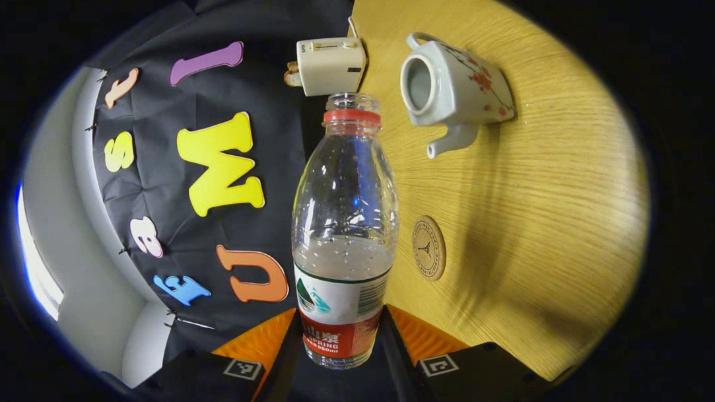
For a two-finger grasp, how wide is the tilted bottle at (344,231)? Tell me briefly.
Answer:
In reality, the tilted bottle at (344,231) is 2.1 inches wide.
